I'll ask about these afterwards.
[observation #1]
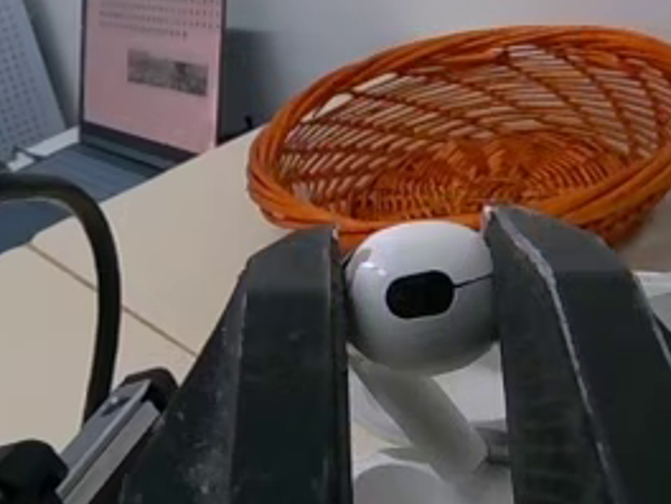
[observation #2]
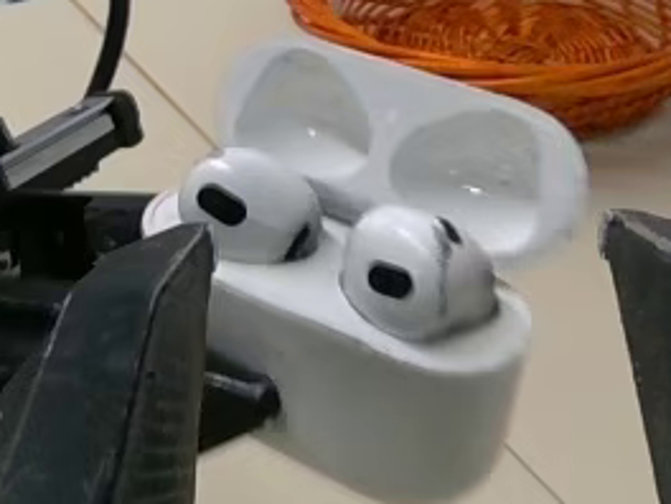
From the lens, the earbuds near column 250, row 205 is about 14.4 cm away.
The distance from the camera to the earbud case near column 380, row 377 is 13.3 cm.
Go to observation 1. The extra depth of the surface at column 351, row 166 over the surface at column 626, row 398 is 64.0 cm.
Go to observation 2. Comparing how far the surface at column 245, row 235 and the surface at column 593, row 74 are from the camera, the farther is the surface at column 593, row 74.
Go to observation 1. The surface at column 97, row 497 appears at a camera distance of 15.5 cm.
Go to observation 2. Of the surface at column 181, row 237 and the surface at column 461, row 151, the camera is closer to the surface at column 181, row 237.
